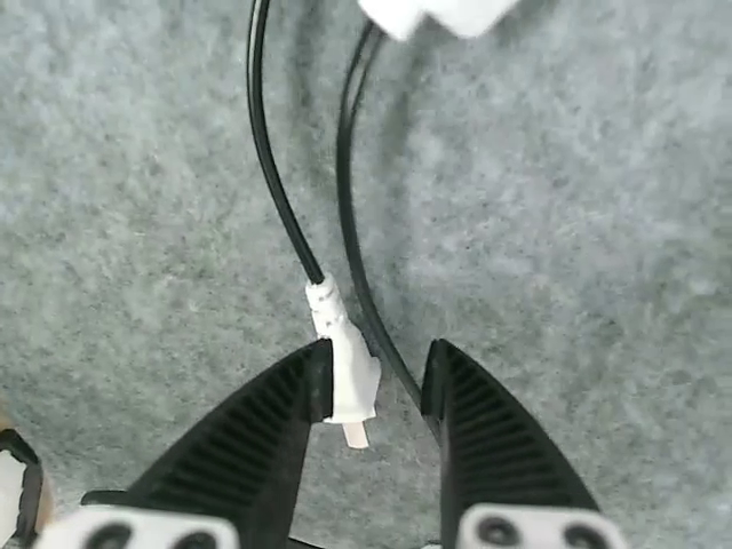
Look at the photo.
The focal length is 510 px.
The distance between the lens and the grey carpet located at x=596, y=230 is 0.130 m.
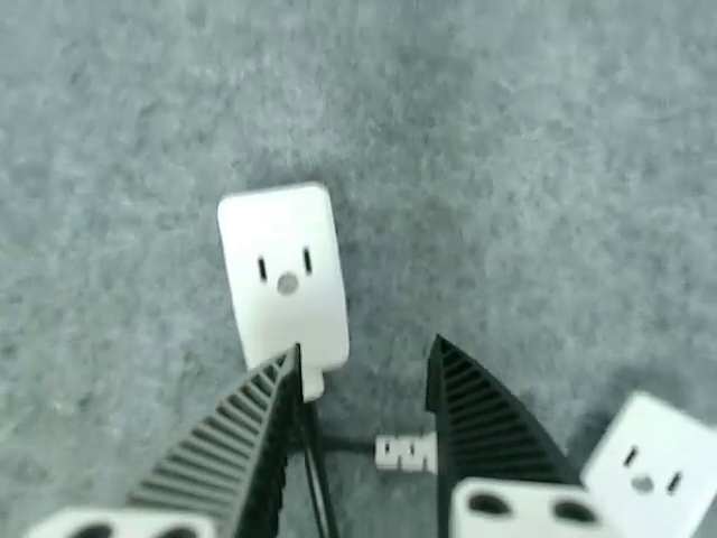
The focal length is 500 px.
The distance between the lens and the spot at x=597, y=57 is 0.184 m.
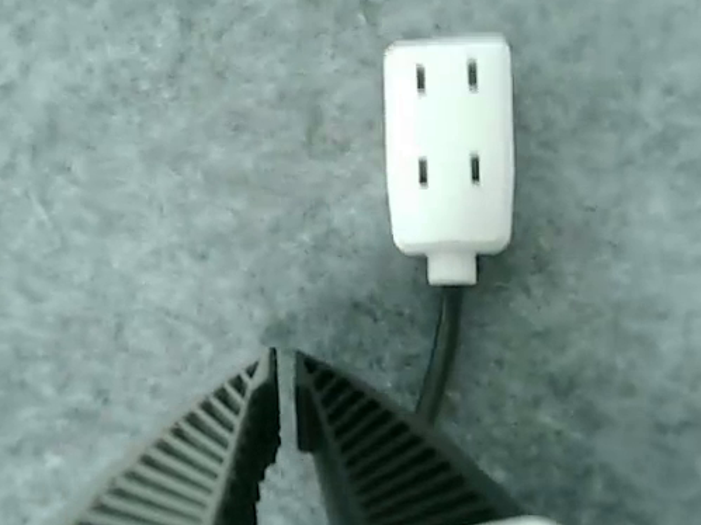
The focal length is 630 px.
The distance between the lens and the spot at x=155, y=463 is 0.093 m.
